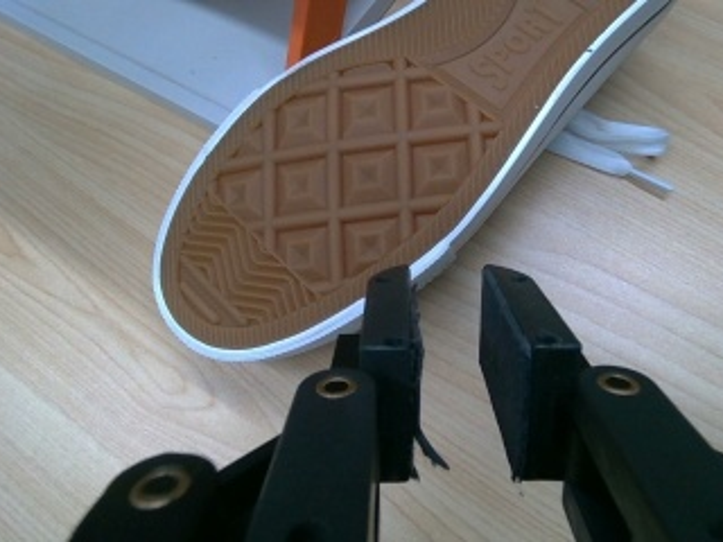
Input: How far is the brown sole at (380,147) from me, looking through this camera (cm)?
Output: 16.6 centimetres.
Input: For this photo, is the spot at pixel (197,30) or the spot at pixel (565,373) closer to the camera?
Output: The spot at pixel (565,373).
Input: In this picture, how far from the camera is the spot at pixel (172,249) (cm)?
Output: 18.6 centimetres.
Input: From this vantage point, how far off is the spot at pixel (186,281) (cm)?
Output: 18.3 centimetres.
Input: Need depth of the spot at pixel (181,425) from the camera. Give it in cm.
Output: 19.9 centimetres.
